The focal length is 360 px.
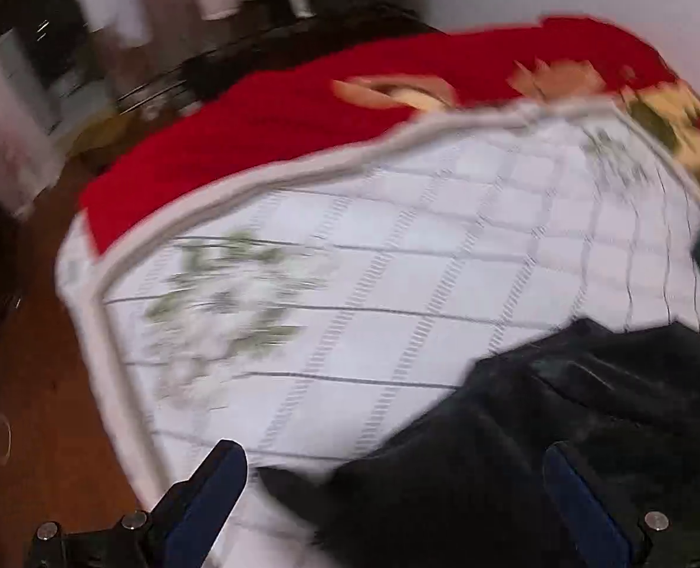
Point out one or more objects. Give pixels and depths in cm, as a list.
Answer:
- white quilted bed cover (365, 267): 29.1 cm

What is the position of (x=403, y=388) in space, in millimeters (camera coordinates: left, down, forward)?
(-36, 71, 238)

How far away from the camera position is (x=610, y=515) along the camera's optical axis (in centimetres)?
5.1

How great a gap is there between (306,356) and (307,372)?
0.012 metres

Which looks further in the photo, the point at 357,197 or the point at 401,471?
the point at 357,197

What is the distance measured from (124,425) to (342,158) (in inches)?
12.37

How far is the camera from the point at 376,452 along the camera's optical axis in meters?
0.215

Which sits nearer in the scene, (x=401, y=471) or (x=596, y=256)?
(x=401, y=471)

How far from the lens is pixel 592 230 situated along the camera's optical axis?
1.042 ft

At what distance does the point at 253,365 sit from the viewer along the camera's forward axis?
253 millimetres

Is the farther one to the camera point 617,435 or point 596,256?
point 596,256

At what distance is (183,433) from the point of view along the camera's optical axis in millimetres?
231

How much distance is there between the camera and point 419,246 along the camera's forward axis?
11.87 inches

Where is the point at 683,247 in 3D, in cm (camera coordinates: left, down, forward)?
(-41.3, -6.8, 30.9)

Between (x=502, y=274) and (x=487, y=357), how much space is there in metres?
0.079

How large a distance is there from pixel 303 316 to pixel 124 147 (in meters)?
1.221

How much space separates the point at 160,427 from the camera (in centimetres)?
23.3

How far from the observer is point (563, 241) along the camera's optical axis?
0.309 m
